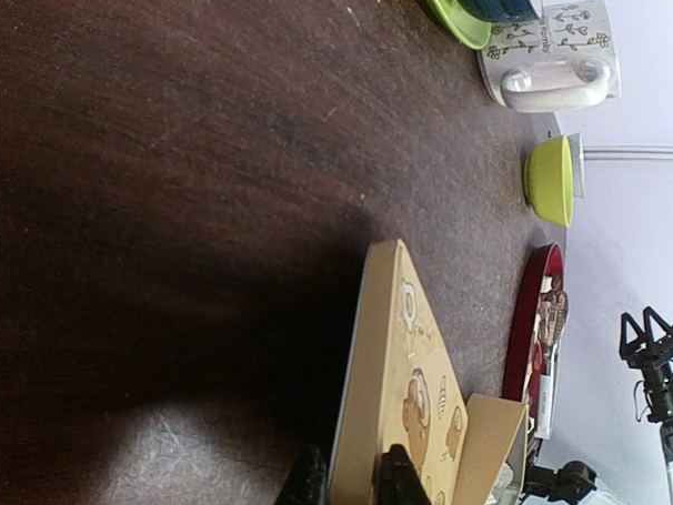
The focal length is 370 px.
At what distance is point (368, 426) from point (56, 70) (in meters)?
0.121

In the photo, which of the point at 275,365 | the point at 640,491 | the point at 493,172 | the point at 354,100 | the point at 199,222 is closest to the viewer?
the point at 199,222

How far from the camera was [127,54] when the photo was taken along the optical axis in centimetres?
8.2

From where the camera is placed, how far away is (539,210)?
39.0cm

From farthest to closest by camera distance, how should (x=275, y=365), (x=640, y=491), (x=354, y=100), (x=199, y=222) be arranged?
(x=640, y=491) → (x=354, y=100) → (x=275, y=365) → (x=199, y=222)

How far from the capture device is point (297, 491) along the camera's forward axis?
67mm

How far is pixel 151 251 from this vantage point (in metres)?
0.094

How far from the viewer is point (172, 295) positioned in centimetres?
9.9

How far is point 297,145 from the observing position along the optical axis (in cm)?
13.3

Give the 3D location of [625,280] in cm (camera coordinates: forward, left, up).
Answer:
(71.2, -69.4, -5.9)

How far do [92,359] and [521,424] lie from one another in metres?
0.325

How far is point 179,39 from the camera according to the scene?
93mm

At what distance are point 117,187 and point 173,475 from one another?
0.286 ft

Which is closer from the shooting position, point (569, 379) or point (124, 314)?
point (124, 314)

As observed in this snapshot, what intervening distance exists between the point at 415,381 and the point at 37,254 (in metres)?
0.143

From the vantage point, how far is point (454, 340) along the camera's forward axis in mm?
253

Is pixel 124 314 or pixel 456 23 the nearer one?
pixel 124 314

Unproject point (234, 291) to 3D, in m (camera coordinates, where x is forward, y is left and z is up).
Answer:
(0.115, 0.032, -0.012)

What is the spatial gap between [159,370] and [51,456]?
1.62 inches

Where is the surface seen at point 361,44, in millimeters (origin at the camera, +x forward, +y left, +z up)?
(159, -11, 99)

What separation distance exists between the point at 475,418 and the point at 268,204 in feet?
0.779

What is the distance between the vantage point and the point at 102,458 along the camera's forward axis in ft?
0.260
